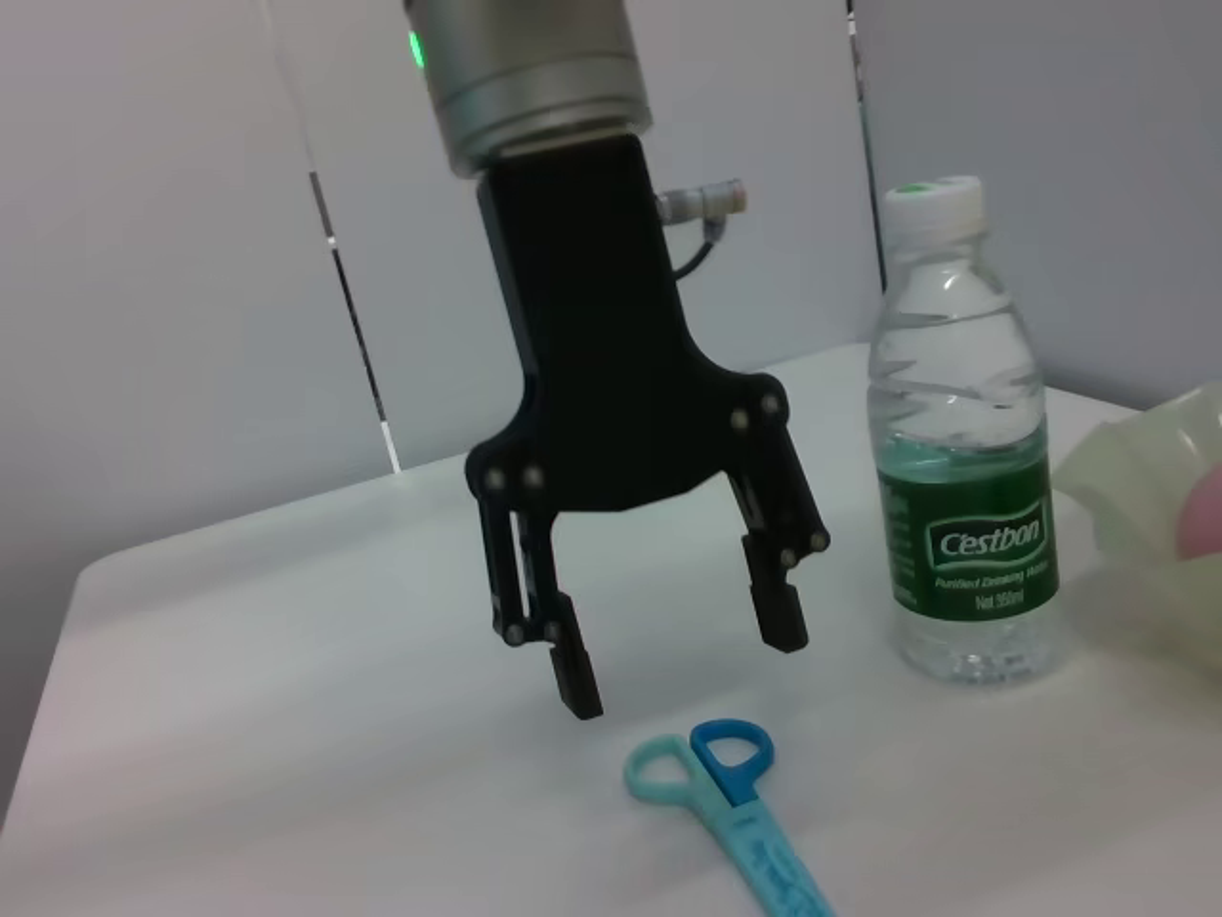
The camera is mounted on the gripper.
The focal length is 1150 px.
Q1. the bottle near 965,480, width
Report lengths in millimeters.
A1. 58 millimeters

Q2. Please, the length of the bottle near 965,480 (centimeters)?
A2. 17.6 centimeters

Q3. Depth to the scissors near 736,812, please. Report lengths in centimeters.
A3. 36.9 centimeters

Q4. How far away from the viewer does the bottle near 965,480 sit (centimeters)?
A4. 39.1 centimeters

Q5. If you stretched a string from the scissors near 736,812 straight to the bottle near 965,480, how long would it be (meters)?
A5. 0.134 meters

